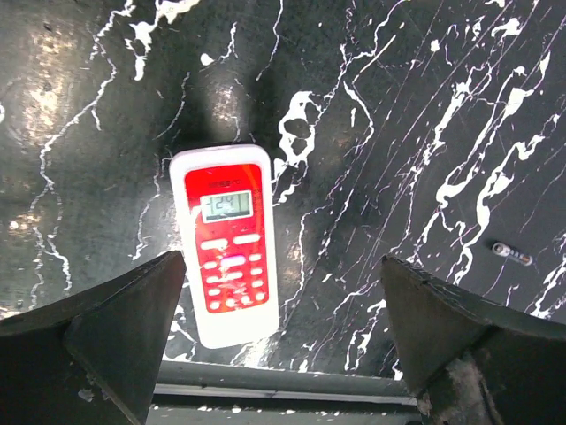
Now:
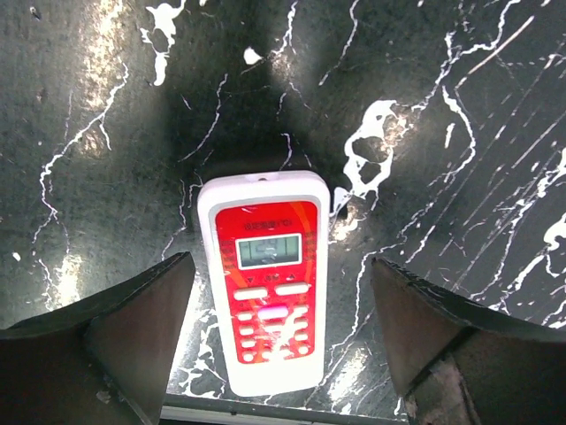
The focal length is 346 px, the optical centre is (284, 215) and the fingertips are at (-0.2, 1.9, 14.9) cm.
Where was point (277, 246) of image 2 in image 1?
[233, 202]
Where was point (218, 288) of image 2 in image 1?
[188, 241]
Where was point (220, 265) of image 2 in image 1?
[189, 220]
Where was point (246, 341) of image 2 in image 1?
[212, 289]
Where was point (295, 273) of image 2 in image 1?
[248, 225]
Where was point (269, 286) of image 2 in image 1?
[228, 237]
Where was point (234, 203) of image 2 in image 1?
[198, 166]
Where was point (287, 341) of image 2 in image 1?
[246, 288]
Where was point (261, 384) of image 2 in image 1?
[228, 334]
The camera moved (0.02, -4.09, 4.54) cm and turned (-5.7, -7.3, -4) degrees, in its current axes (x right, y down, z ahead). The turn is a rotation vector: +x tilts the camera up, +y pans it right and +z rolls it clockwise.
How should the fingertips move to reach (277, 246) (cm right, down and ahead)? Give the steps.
Same point in image 1: (233, 202)
Lens distortion: small
Corrected for the turn = (233, 202) rotated by (5.7, 7.3, 4) degrees = (279, 166)
Parallax in y = 166 − 246 = -80 px
Pixels from centre = 166 − 215 = -49 px
Depth = (focal length × move down − pixels from centre × move ahead) / parallax = (346 × (-4.09) − (-49) × 4.54) / (-80) = (-1415.14 − (-222.46)) / (-80) = -1192.68 / (-80) = 14.9 cm
Right of the camera = (x − centre x) × depth / focal length = (277 − 284) × 14.9 / 346 = -0.3 cm
Down from the camera = (y − centre y) × depth / focal length = (246 − 215) × 14.9 / 346 = 1.3 cm
From the fingertips = (right, down, depth) − fingertips = (-0.3, 1.3, 14.9) − (-0.2, 1.9, 14.9) = (-0.1, -0.6, 0.0) cm
Between the fingers? maybe
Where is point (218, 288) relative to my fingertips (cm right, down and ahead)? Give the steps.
Same point in image 1: (188, 241)
Lens distortion: small
Corrected for the turn = (188, 241) rotated by (5.7, 7.3, 4) degrees = (234, 201)
Parallax in y = 201 − 288 = -87 px
Pixels from centre = 201 − 215 = -14 px
Depth = (focal length × move down − pixels from centre × move ahead) / parallax = (346 × (-4.09) − (-14) × 4.54) / (-87) = (-1415.14 − (-63.56)) / (-87) = -1351.58 / (-87) = 15.5 cm
Right of the camera = (x − centre x) × depth / focal length = (218 − 284) × 15.5 / 346 = -3.0 cm
Down from the camera = (y − centre y) × depth / focal length = (288 − 215) × 15.5 / 346 = 3.3 cm
From the fingertips = (right, down, depth) − fingertips = (-3.0, 3.3, 15.5) − (-0.2, 1.9, 14.9) = (-2.8, 1.4, 0.6) cm
Between the fingers? maybe
